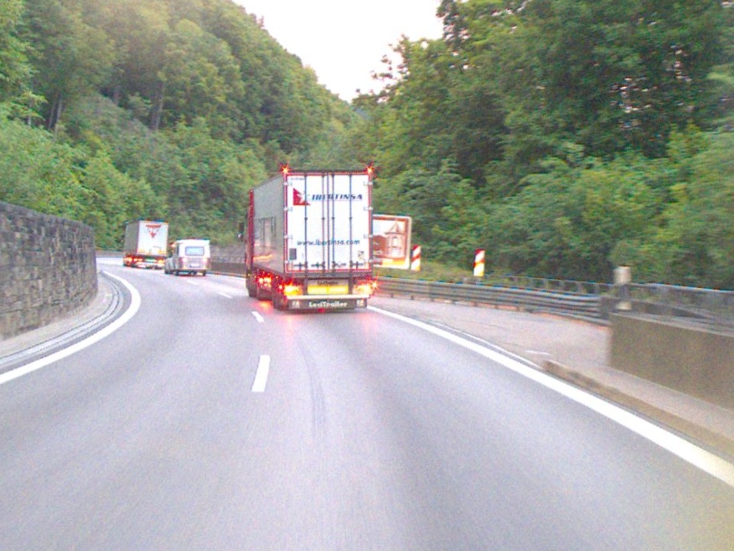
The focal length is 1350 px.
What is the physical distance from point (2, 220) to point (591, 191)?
3280 cm

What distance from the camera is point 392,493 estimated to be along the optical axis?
9.01 m

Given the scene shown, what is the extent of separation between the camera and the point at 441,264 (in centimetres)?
6881

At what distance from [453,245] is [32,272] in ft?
149

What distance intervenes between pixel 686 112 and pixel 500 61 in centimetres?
1297

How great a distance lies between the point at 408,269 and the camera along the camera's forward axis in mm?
65415

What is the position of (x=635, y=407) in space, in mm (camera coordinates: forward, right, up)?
(14085, 2830, -1322)

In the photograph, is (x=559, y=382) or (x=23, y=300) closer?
(x=559, y=382)

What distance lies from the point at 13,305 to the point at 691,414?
17312 mm

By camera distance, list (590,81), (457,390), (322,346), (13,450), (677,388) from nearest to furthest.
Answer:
(13,450)
(677,388)
(457,390)
(322,346)
(590,81)

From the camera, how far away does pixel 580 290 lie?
49.0 m

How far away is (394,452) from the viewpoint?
10866 mm

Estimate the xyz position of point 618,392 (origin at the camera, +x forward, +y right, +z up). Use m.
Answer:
(14.98, 2.81, -1.25)

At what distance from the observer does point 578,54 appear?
69041mm

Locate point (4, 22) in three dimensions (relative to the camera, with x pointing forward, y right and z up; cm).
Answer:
(6629, -1773, 1184)

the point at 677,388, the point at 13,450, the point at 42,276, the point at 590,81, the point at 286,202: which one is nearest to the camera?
the point at 13,450

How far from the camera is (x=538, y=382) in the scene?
17159mm

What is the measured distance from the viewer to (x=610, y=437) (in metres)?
11.8

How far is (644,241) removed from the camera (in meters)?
54.4

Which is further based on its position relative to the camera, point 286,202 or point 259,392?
point 286,202

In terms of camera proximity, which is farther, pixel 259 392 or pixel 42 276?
pixel 42 276

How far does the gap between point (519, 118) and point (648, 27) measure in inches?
319

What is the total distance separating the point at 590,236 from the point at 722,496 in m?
46.8
